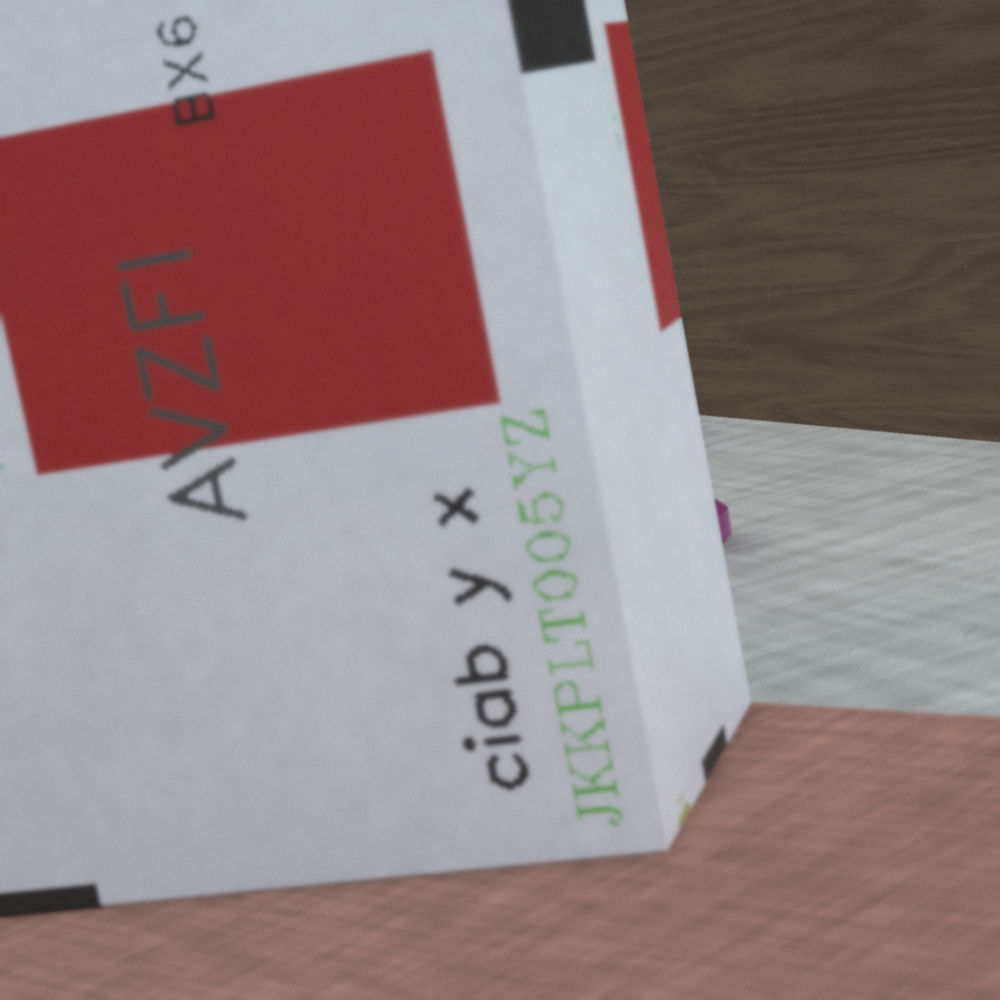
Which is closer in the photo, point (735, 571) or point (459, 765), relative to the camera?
point (459, 765)

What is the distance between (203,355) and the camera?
11.87 inches

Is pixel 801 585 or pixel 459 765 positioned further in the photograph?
pixel 801 585

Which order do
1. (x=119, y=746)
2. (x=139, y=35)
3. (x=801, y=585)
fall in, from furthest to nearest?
1. (x=801, y=585)
2. (x=119, y=746)
3. (x=139, y=35)

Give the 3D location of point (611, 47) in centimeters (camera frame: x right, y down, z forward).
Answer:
(1.5, -6.2, 33.0)

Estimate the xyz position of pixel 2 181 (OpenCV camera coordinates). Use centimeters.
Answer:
(-6.2, -4.0, 30.4)

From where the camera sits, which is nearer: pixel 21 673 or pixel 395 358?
pixel 395 358

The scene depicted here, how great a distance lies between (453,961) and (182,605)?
6.2 cm

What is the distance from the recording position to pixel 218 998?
0.280m

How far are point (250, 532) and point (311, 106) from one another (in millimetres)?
54

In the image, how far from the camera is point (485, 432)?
29.4 cm

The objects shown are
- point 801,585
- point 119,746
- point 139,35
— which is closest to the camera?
point 139,35

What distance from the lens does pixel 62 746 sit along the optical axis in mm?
318

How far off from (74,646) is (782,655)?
126mm

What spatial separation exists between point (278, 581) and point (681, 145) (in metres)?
0.608

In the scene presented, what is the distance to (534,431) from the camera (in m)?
0.292

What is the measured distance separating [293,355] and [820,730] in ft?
0.316

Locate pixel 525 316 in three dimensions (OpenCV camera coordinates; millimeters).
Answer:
(3, -22, 290)

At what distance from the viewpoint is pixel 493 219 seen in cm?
28.8

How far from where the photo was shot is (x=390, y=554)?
0.301 meters

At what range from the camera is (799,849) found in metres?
0.292

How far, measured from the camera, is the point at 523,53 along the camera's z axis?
11.25 inches
